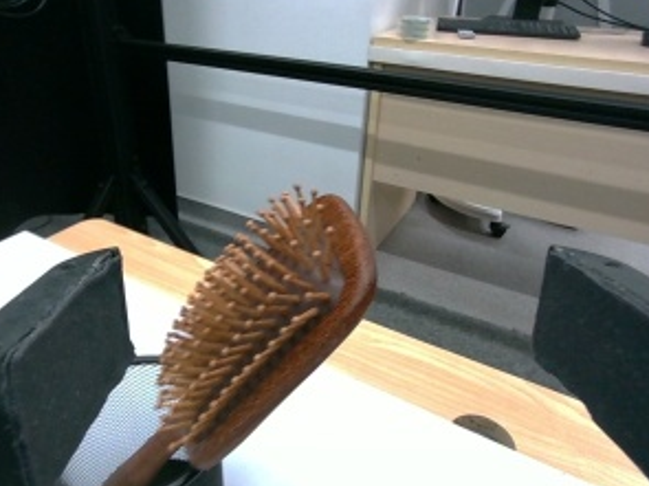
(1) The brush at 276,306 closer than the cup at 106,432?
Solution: Yes
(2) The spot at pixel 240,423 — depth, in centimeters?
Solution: 18.5 cm
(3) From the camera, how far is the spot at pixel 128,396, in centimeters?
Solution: 26.0 cm
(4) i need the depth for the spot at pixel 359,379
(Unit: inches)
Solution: 16.6 in
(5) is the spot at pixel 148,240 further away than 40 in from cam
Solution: No
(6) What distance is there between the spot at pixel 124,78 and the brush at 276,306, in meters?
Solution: 1.434 m
